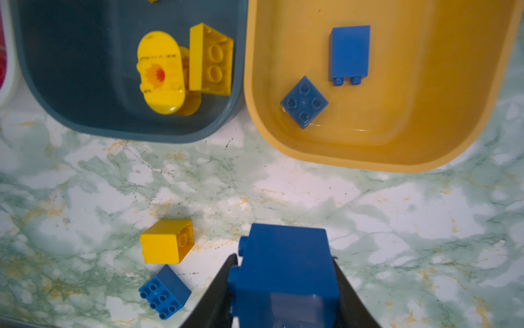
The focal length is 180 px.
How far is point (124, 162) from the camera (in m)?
0.211
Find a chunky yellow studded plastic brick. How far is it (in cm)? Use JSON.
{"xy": [210, 44], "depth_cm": 15.5}
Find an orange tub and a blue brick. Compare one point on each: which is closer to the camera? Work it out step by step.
Orange tub: pixel (402, 122), depth ≈ 17.9 cm
Blue brick: pixel (166, 293), depth ≈ 21.3 cm
Depths: 17.9 < 21.3
Closer to the camera: orange tub
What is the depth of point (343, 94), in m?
0.181
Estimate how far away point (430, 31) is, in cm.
16.4
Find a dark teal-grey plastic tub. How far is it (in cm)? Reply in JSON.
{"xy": [77, 39], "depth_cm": 15.9}
